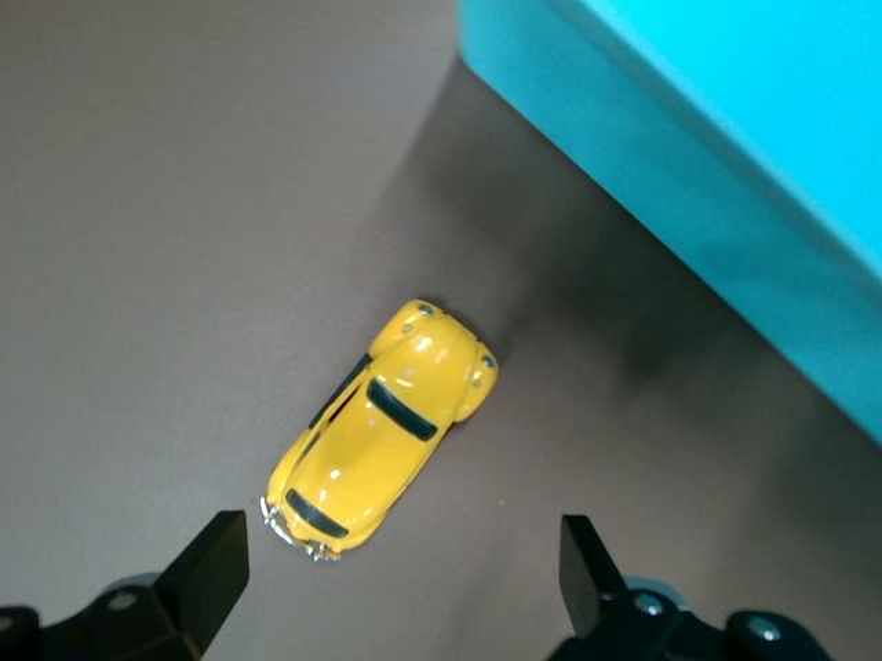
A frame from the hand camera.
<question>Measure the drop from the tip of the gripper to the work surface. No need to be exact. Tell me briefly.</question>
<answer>To bring its tips level with the work surface, the hand must descend 61 mm.</answer>
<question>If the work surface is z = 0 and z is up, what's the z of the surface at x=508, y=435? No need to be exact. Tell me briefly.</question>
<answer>Measured up from the work surface, the surface at x=508, y=435 is at 0 mm.</answer>
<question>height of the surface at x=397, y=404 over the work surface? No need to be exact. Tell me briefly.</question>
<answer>The surface at x=397, y=404 is 28 mm above the work surface.</answer>
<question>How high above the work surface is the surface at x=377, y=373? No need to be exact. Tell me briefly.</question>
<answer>The surface at x=377, y=373 is 24 mm above the work surface.</answer>
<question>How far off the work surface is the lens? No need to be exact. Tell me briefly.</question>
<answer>The lens's height over the work surface is 222 mm.</answer>
